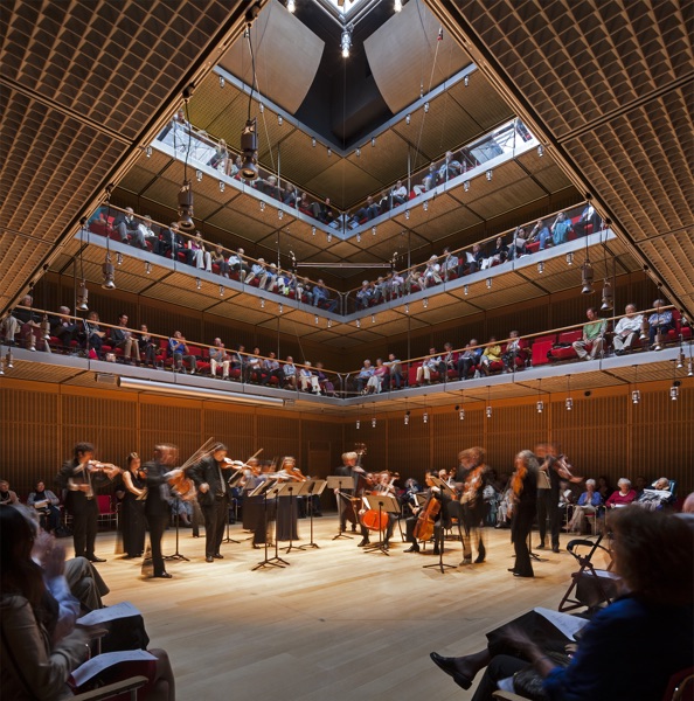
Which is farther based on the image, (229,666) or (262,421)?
(262,421)

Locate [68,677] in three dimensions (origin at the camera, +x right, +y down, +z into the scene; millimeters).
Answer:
(-1125, 1318, 2080)

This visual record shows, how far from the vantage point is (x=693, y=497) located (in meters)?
4.13

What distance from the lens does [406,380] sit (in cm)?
1479

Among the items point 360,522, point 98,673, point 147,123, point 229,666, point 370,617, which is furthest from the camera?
point 360,522

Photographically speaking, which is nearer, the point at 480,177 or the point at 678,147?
the point at 678,147

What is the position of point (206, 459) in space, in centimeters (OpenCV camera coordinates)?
(-219, 170, 803)

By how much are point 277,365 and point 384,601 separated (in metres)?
9.72

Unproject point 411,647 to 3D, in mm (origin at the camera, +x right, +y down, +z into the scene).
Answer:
(534, 2448, 4242)

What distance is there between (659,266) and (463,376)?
28.3 feet

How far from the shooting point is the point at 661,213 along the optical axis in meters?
4.00

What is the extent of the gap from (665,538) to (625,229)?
3306mm

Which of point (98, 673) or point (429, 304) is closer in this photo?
point (98, 673)

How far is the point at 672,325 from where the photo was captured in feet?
32.9

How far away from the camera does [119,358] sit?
11430 mm

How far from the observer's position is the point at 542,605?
212 inches

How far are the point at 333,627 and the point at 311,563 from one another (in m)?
3.07

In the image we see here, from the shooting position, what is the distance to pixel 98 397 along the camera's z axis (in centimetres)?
1335

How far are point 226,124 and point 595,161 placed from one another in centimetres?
1430

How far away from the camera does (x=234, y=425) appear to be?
52.3 feet

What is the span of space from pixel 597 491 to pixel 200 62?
1210 centimetres

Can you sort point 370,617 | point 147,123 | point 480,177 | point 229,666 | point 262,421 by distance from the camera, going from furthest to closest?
1. point 262,421
2. point 480,177
3. point 370,617
4. point 229,666
5. point 147,123

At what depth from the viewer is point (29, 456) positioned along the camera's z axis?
12109 millimetres
